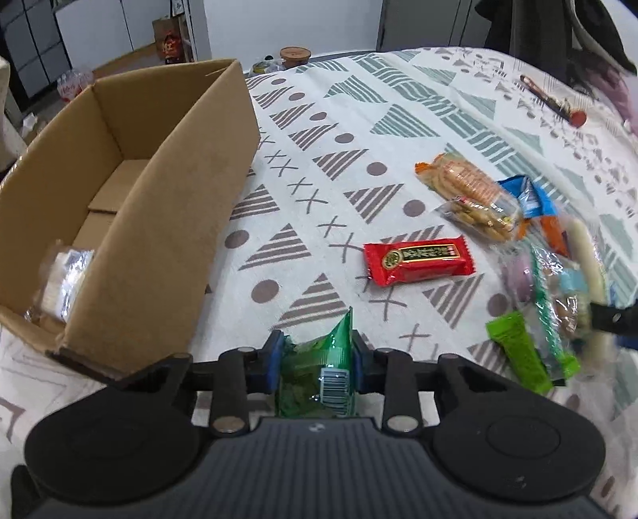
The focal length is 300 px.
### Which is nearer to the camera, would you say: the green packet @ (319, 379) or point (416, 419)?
Point (416, 419)

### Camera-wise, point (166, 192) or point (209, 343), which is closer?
Point (166, 192)

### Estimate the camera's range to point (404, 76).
33.6 centimeters

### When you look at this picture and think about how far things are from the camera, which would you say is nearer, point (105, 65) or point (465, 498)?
Point (465, 498)

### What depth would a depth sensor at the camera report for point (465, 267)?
17.2 centimeters

